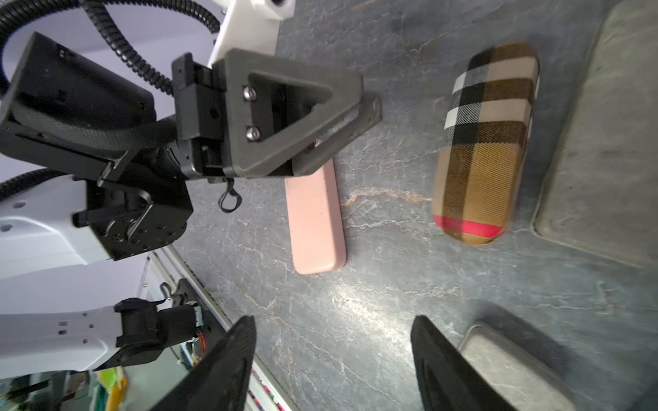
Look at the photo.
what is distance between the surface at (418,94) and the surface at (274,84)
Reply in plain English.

About 7.3 inches apart.

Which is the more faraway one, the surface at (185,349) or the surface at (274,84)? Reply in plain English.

The more distant is the surface at (185,349).

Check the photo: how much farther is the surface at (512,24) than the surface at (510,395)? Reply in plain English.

By about 2.2 inches.

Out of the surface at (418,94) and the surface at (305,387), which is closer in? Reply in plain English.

The surface at (418,94) sits closer.

